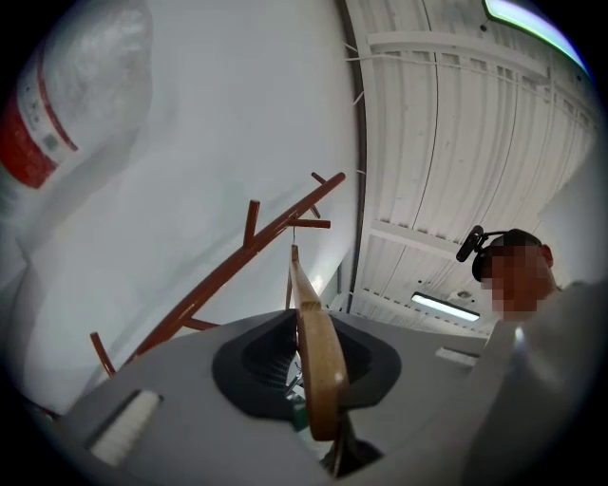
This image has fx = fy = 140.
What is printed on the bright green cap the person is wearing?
The person's headwear is black, not bright green.

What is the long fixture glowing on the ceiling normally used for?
Lighting the room

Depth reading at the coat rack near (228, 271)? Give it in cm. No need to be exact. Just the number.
23

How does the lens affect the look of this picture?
It is a wide fisheye-style view with curved lines and dark, rounded corners.

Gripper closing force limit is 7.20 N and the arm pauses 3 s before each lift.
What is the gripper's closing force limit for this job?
7.20 N

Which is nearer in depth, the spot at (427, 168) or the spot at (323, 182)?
spot at (323, 182)

